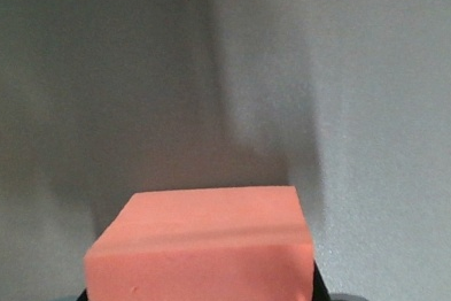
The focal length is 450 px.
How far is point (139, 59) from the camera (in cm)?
17.3
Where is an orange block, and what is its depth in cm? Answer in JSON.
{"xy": [199, 275], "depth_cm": 11.1}
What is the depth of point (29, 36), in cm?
17.1
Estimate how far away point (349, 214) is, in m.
0.180
